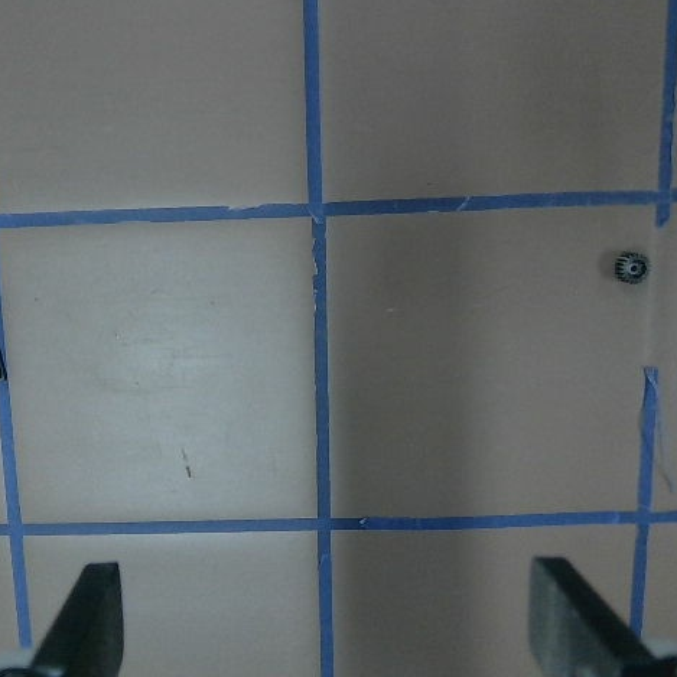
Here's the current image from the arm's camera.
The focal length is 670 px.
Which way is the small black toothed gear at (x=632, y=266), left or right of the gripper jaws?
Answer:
Going by the photo, right.
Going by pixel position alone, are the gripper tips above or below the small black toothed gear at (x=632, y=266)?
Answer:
In the frame, the gripper tips are below the small black toothed gear at (x=632, y=266).
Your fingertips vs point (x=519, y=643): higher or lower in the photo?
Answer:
In the photo, the fingertips appear higher than point (x=519, y=643).
